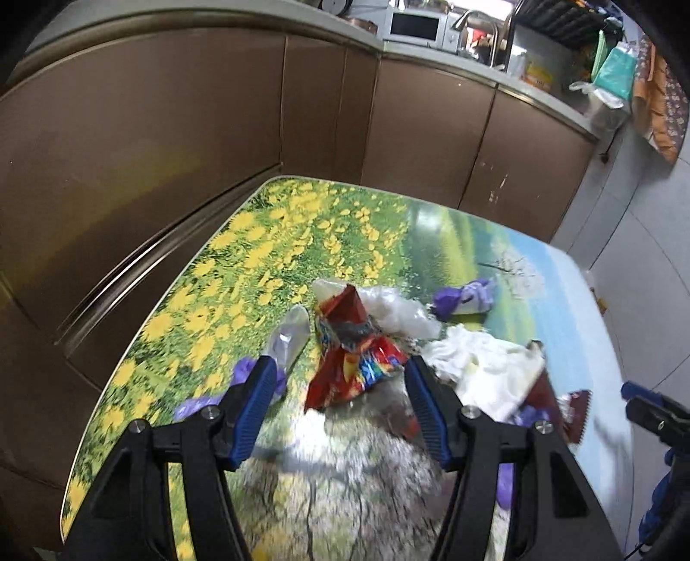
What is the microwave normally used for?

It is normally used for heating food.

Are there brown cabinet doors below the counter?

Yes, brown cabinet doors line the space below the counter.

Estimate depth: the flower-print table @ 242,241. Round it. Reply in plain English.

About 29cm.

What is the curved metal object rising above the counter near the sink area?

It is a faucet.

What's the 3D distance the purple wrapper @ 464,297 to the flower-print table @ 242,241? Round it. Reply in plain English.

I'd say 25cm.

